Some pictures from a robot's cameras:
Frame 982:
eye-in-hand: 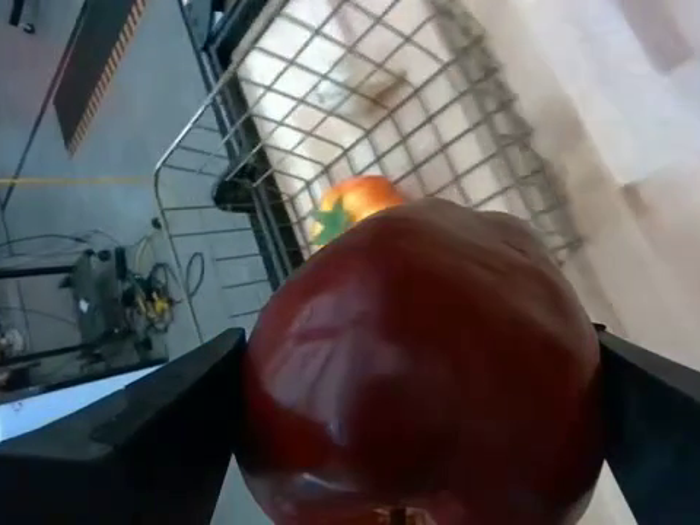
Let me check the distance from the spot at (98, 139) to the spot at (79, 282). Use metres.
0.91 metres

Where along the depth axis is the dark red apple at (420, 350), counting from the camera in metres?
0.08 metres

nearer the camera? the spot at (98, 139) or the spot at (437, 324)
the spot at (437, 324)

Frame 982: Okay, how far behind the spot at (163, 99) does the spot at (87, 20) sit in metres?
0.54 metres

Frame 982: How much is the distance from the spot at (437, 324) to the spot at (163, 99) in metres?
2.61 metres

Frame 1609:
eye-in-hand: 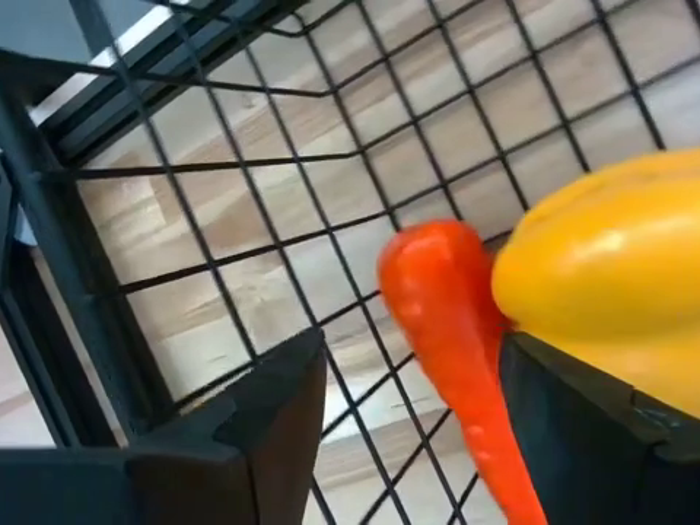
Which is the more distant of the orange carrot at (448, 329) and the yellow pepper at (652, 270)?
the orange carrot

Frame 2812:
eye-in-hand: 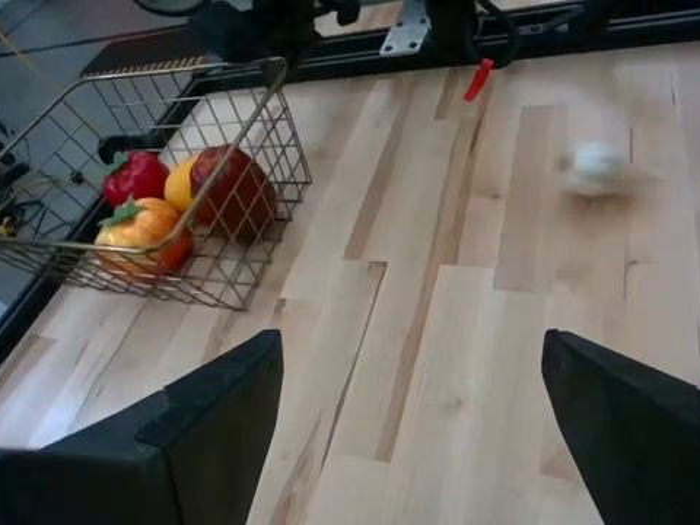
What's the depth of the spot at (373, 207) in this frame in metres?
0.44 metres

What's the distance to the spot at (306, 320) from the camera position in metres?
0.38 metres

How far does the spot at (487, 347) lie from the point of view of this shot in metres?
0.32 metres

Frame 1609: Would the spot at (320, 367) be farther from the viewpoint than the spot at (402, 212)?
no

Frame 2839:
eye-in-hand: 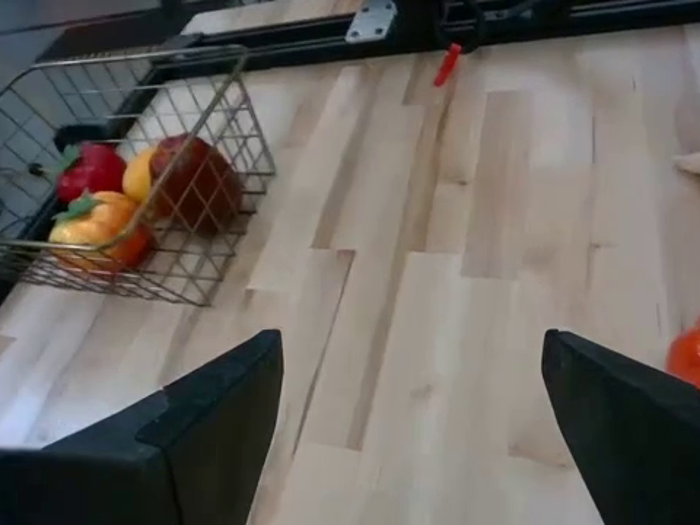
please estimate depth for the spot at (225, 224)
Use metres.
0.45 metres

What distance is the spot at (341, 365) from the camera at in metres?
0.33 metres

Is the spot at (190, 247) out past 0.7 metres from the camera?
no

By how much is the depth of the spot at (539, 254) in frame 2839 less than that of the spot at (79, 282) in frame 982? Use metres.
2.75 metres

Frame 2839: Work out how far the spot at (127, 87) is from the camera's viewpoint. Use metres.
0.63 metres

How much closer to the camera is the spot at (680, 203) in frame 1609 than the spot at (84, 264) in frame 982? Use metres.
2.93 metres

